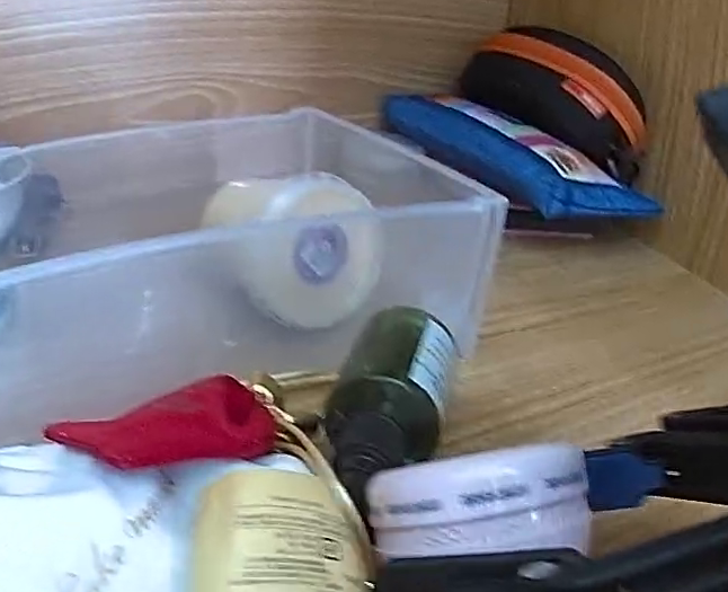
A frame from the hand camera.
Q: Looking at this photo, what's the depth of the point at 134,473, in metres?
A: 0.165 m
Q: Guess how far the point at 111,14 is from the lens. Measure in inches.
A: 16.3 in
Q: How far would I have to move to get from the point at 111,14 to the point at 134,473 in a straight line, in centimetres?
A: 35.9 cm
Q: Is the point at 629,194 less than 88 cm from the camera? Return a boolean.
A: true
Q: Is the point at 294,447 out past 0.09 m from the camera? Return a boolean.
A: true
